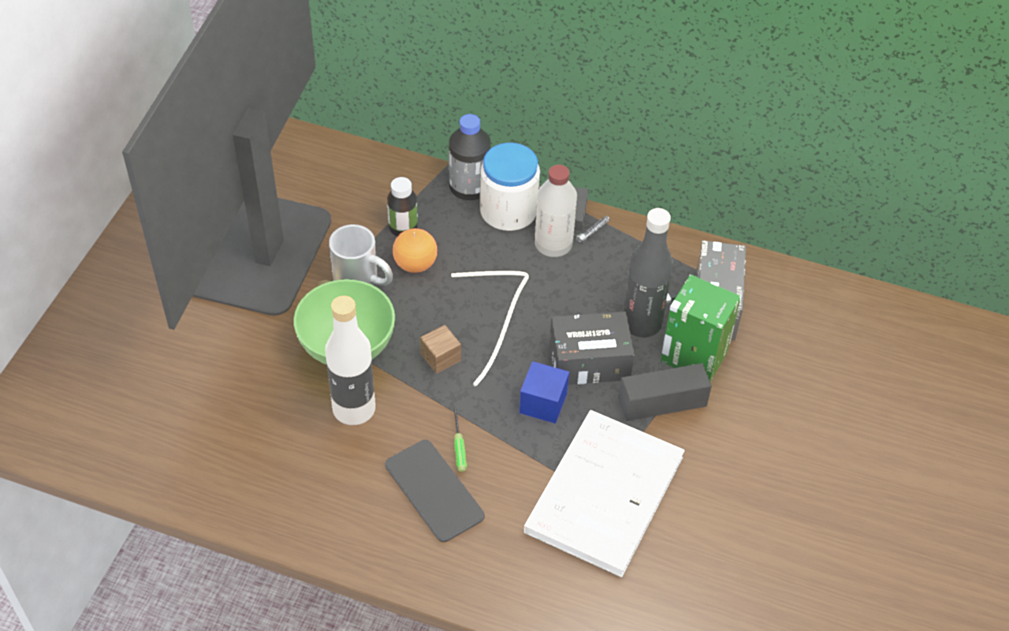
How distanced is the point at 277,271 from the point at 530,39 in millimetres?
615

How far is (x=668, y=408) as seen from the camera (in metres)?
2.00

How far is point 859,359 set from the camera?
208.5 centimetres

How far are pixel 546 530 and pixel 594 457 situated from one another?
5.20 inches

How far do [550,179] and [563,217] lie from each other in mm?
67

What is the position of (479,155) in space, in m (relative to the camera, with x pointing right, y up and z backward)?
(-0.038, 0.245, -2.186)

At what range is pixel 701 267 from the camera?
208.9 centimetres

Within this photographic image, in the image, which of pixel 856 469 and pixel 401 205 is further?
pixel 401 205

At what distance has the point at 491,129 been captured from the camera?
2.61 metres

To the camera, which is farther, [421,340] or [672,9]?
[672,9]

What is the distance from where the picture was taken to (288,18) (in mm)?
2062

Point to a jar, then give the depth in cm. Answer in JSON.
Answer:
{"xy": [509, 186], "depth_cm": 214.3}

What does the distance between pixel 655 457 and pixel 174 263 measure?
2.274 feet

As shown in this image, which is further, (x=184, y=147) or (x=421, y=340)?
(x=421, y=340)

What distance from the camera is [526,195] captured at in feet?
7.10

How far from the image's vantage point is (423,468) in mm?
1943

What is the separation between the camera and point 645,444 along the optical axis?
1.96m

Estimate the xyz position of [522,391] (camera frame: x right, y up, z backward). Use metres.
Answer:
(0.024, -0.105, -1.968)
